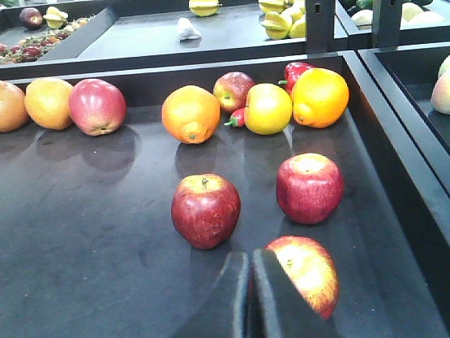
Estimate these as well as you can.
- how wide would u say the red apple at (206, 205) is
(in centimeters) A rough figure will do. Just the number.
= 7
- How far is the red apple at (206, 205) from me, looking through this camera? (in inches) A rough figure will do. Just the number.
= 16
